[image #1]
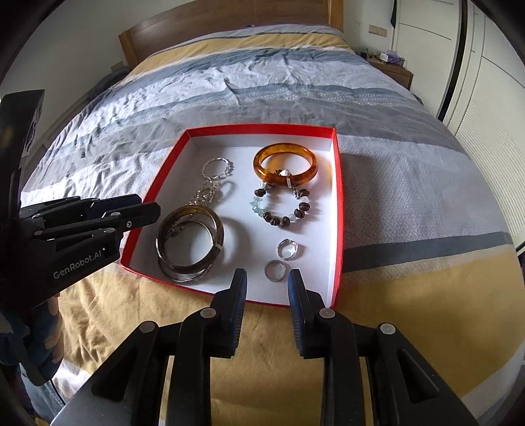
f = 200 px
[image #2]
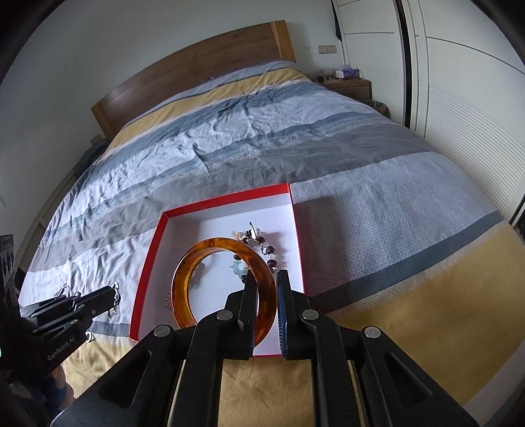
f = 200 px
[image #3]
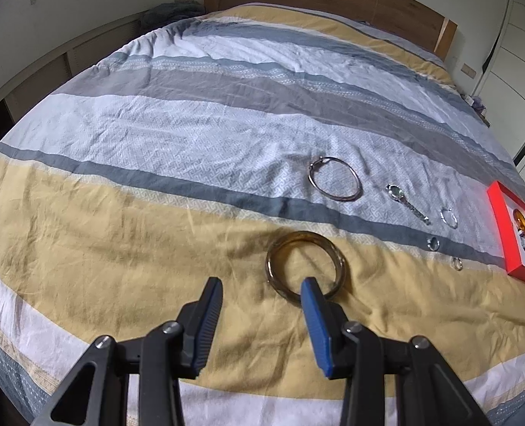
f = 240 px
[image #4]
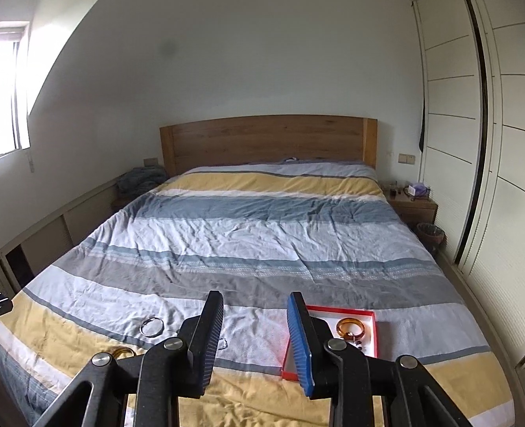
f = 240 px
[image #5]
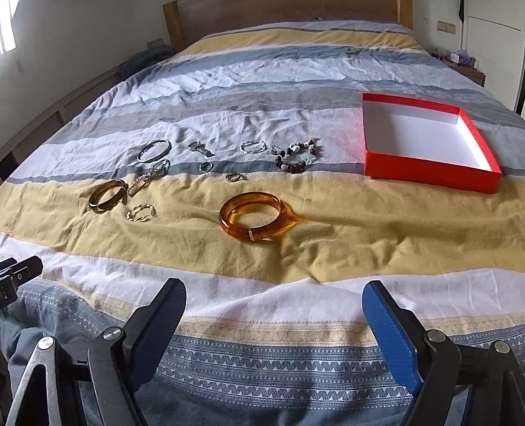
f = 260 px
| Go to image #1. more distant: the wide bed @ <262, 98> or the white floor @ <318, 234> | The wide bed |
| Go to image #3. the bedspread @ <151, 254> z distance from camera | 20 centimeters |
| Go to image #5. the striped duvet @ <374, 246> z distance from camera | 24 centimeters |
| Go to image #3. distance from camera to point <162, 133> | 30 centimeters |
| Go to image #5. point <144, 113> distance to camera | 66 centimeters |
